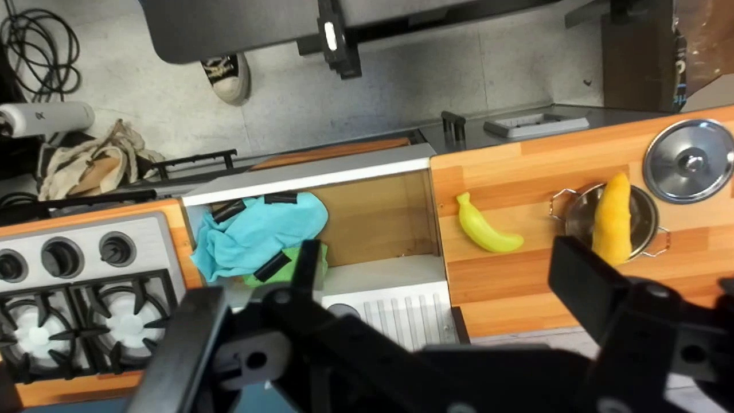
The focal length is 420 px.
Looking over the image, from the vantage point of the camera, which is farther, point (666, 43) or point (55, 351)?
point (666, 43)

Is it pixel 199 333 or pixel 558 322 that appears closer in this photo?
pixel 199 333

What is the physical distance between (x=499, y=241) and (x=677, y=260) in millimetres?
222

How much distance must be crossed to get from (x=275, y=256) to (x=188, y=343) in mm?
504

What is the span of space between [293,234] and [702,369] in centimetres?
54.0

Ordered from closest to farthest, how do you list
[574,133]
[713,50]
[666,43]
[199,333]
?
[199,333]
[574,133]
[666,43]
[713,50]

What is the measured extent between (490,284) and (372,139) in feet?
2.038

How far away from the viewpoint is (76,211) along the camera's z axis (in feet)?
2.043

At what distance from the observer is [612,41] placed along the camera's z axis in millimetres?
933

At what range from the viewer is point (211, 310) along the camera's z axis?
4.08 inches

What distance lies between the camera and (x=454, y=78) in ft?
3.538

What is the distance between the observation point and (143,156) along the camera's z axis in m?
1.169

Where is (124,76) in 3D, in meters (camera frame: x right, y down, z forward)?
(-0.662, -0.361, 1.154)

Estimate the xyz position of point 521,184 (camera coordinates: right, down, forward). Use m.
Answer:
(0.187, -0.027, 0.506)

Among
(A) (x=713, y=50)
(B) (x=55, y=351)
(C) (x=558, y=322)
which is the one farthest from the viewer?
(A) (x=713, y=50)

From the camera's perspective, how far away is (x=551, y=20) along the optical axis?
1.009m

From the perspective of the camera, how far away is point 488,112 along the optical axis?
43.21 inches

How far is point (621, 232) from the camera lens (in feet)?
1.543

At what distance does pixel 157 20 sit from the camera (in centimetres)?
38.2

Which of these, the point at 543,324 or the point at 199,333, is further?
the point at 543,324

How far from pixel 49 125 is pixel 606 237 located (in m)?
1.218

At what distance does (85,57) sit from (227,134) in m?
0.439

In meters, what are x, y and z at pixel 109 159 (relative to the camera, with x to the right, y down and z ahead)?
(-0.670, -0.126, 1.099)
